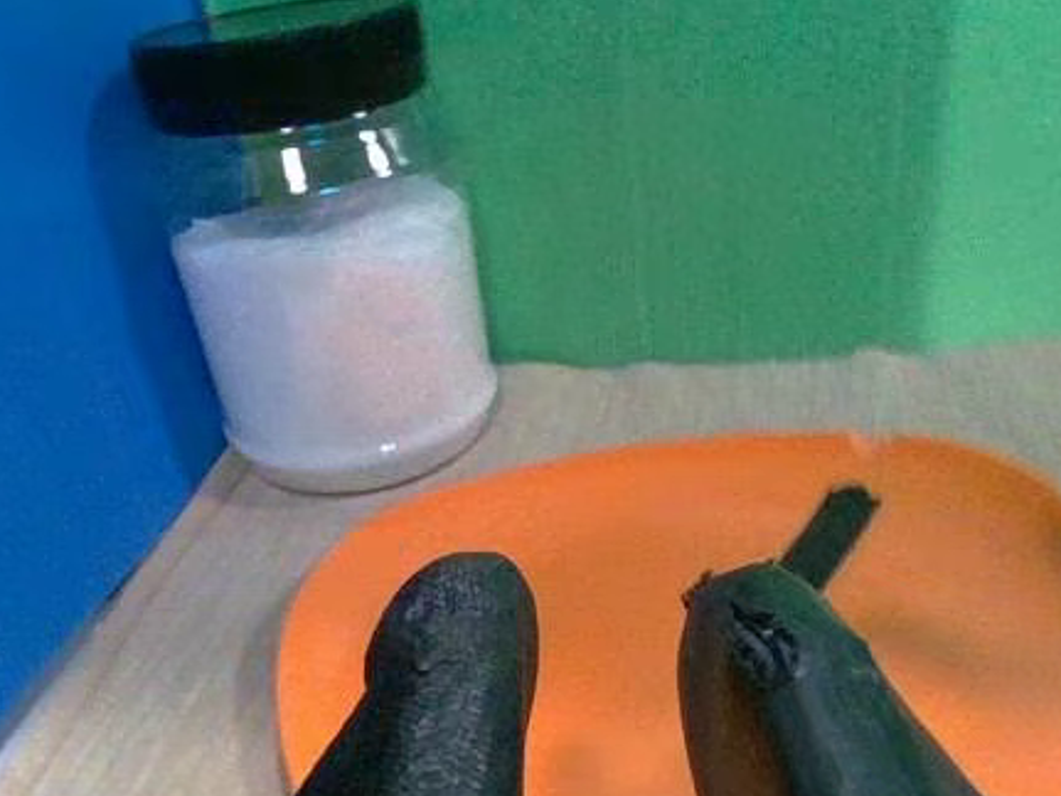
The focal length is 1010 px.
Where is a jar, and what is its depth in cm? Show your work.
Position in the image: (316, 218)
Edges: (180, 277), (466, 215)
Apparent size = sqrt((466 - 180)**2 + (277 - 215)**2) = 293 px
Actual size ~ 10.8 cm
Depth = focal length * actual size / apparent size = 1010 * 10.8 / 293 = 37.2 cm
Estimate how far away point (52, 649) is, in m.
0.33
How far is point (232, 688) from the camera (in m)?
0.31
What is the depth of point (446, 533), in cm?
34.4
